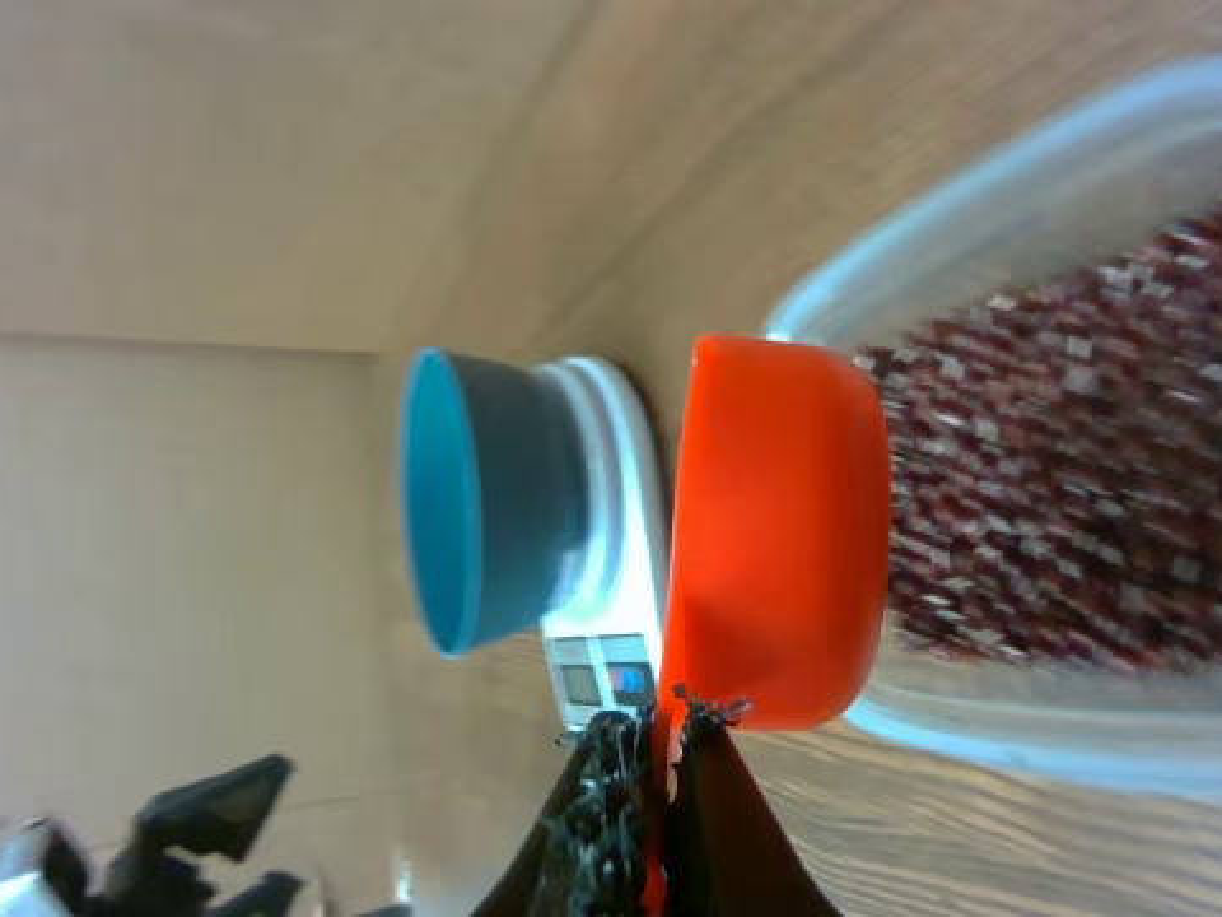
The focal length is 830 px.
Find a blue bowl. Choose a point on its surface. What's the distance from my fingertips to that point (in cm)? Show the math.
Where the fingertips would meet: at (675, 758), depth ≈ 9.5 cm
Blue bowl: at (495, 485), depth ≈ 37.9 cm
Ahead = object depth - fingertip depth = 37.9 - 9.5 = 28.4 cm
Right of the fingertips ≈ -8.3 cm
Down from the fingertips ≈ -2.1 cm
Straight-line distance = √(ahead² + right² + down²) = √(28.4² + (-8.3)² + (-2.1)²) = 29.7 cm
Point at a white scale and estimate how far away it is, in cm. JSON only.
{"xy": [602, 622], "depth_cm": 45.5}
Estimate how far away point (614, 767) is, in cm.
7.7
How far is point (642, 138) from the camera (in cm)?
44.1
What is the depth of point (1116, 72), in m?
0.213
